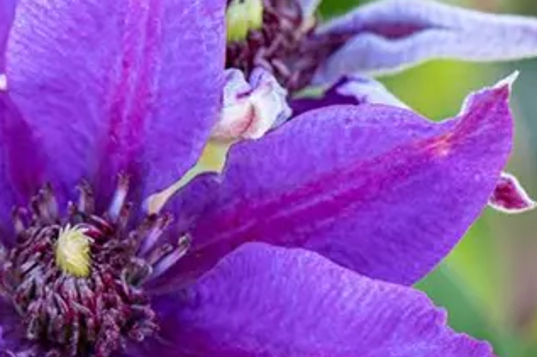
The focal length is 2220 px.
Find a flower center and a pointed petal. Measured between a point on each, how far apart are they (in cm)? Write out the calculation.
Flower center: pixel (83, 274), depth: about 31.9 cm
Pointed petal: pixel (127, 29), depth: about 30.8 cm
Gap across the image: about 3.5 cm
Depth gap = 31.9 - 30.8 = 1.1 cm
Straight-line distance = sqrt(gap across the image^2 + depth gap^2) = sqrt(3.5^2 + 1.1^2) = 3.7 cm
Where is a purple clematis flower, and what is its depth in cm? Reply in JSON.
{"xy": [100, 258], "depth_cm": 32.4}
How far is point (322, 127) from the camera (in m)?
0.31
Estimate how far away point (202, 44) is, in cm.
30.5
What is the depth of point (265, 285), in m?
0.31
